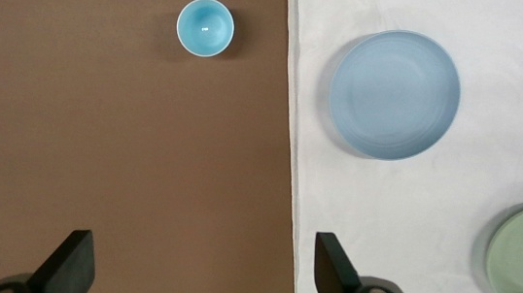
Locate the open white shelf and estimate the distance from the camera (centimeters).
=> I don't see any open white shelf in this image.
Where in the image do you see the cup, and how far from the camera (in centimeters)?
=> (205, 28), 57.2 cm
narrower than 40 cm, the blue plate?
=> yes
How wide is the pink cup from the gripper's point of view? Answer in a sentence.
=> I don't see a pink cup.
